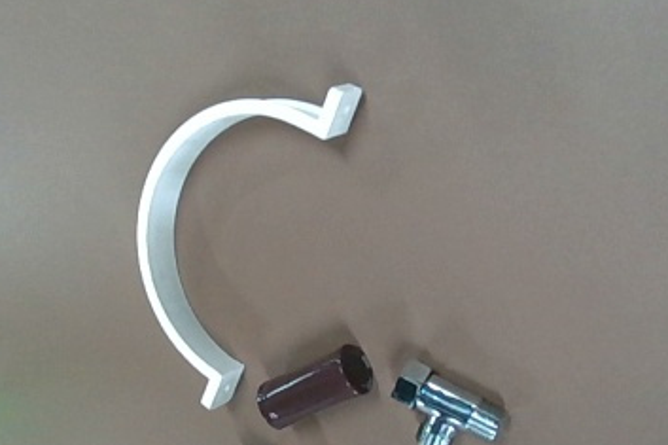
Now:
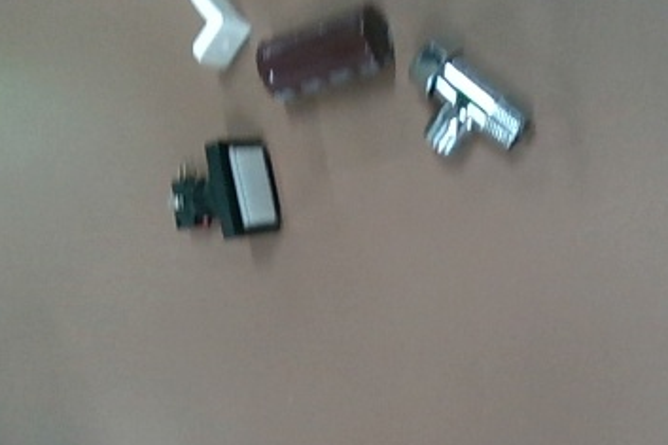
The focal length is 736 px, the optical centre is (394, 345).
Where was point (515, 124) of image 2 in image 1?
[493, 421]
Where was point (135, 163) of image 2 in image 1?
out of view
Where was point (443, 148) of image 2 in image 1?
out of view
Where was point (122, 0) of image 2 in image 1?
[127, 356]
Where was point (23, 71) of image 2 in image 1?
[53, 421]
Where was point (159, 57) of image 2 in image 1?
[171, 398]
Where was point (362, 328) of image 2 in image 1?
out of view
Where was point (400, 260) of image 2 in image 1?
out of view
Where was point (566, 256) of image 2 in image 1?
out of view
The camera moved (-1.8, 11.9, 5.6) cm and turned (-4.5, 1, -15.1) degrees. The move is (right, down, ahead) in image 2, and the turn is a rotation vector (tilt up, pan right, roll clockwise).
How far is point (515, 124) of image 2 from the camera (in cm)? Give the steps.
In image 1: (493, 421)
Lens distortion: small
Corrected for the turn = (493, 421) rotated by (4.5, -1, 15.1) degrees = (464, 385)
Disparity in y = 385 - 124 = 261 px
Pixels from centre = 385 - 345 = 40 px
Depth = (focal length * move down - pixels from centre * move ahead) / disparity = (736 * 11.9 - 40 * 5.6) / 261 = (8758.4 - 224) / 261 = 8534.4 / 261 = 32.7 cm
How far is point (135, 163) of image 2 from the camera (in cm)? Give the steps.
In image 1: out of view, so can't triangulate
Estimated depth: about 43.3 cm
